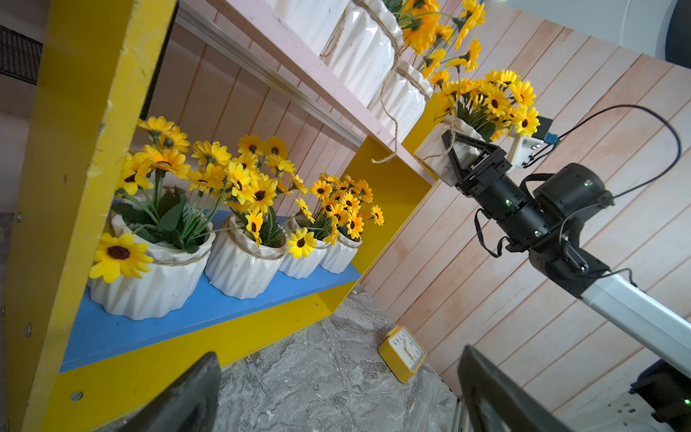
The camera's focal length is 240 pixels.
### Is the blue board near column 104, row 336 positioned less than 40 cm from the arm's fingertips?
Yes.

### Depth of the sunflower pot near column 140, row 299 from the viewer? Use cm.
21.5 cm.

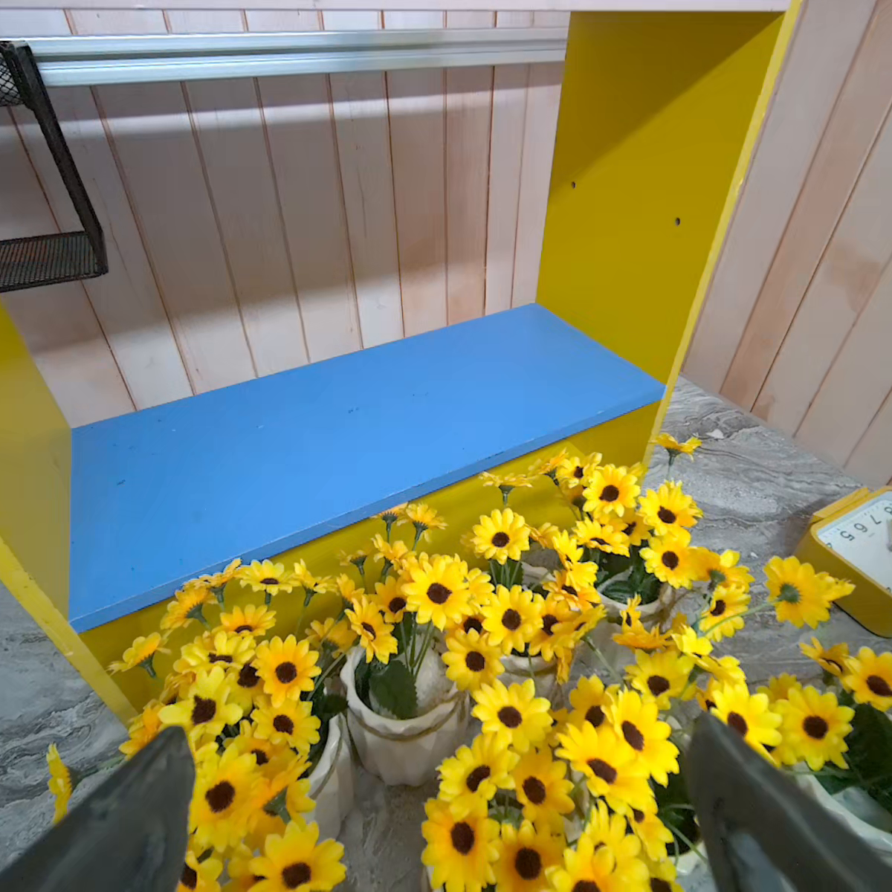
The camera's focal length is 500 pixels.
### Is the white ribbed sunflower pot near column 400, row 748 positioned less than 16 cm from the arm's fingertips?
No.

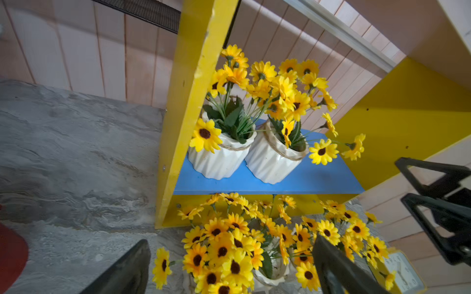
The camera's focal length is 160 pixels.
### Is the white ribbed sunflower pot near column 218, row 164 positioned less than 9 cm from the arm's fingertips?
No.

